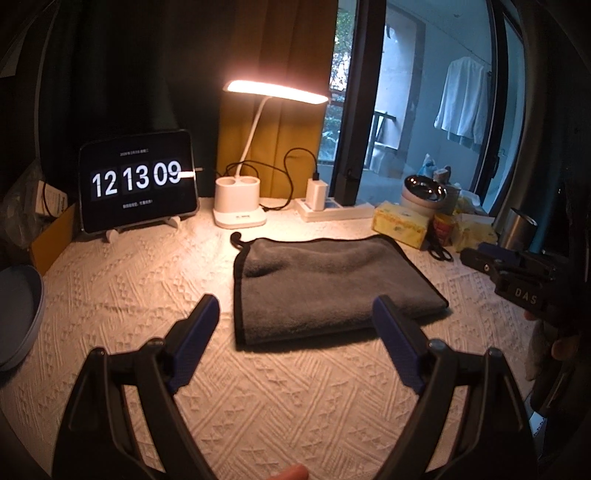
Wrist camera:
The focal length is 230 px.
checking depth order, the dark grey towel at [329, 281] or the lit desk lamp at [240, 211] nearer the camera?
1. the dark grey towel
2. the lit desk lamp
1
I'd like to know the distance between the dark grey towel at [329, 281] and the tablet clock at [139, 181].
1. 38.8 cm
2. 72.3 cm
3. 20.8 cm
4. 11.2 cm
1
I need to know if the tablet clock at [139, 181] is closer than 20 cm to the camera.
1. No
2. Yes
1
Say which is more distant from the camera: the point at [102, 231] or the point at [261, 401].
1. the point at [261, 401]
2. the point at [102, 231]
2
